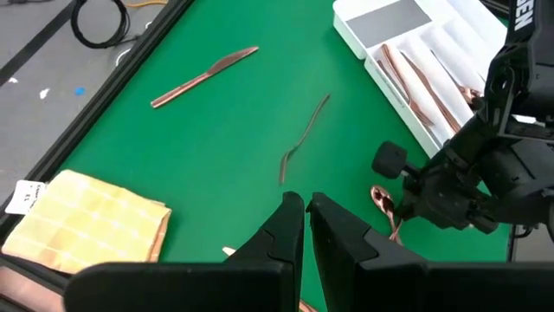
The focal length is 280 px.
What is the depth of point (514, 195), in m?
0.268
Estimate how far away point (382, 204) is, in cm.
46.6
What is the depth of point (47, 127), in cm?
133.1
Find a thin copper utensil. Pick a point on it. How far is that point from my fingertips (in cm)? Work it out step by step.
Where the fingertips would meet: at (305, 207), depth ~ 11.0 cm
Thin copper utensil: at (234, 57), depth ~ 54.3 cm
Forward = object depth - fingertip depth = 54.3 - 11.0 = 43.3 cm
Right of the fingertips ~ -9.8 cm
Down from the fingertips ~ -21.5 cm
Total distance = sqrt(forward**2 + right**2 + down**2) = sqrt(43.3**2 + (-9.8)**2 + (-21.5)**2) = 49.3 cm
